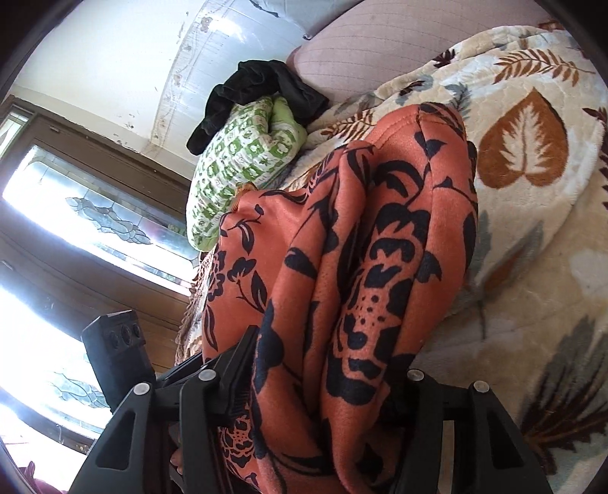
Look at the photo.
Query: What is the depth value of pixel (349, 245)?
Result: about 0.083 meters
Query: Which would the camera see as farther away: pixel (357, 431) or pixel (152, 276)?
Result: pixel (152, 276)
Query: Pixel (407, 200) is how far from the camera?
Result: about 0.079 meters
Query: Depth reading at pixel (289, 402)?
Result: about 0.068 meters
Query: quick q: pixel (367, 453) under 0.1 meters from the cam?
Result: yes
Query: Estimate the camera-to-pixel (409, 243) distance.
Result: about 0.074 meters
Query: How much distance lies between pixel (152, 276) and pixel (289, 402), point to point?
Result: about 1.161 meters
